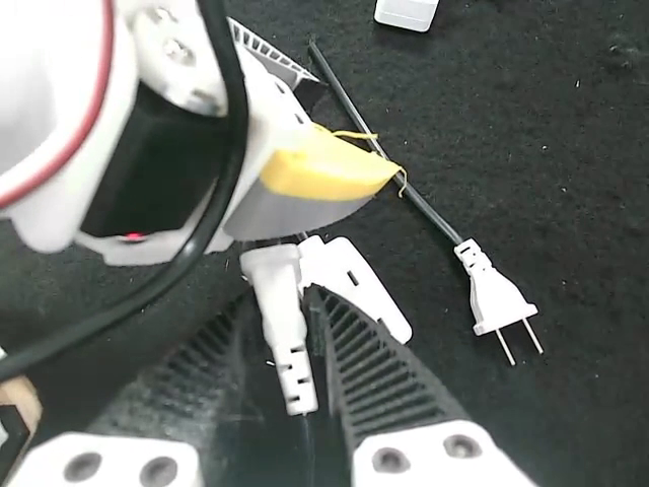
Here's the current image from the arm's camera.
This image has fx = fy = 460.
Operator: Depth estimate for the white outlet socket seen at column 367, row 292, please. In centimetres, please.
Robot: Looks like 18.0 centimetres.
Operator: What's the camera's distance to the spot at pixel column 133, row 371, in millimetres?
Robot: Depth: 187 millimetres.
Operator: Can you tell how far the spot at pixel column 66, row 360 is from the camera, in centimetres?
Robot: 18.8 centimetres from the camera.
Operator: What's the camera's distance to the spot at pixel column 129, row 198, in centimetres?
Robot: Close to 8.6 centimetres.
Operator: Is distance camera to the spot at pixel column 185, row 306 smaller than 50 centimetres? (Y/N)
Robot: Y
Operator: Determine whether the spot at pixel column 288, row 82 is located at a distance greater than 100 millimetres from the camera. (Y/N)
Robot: Y
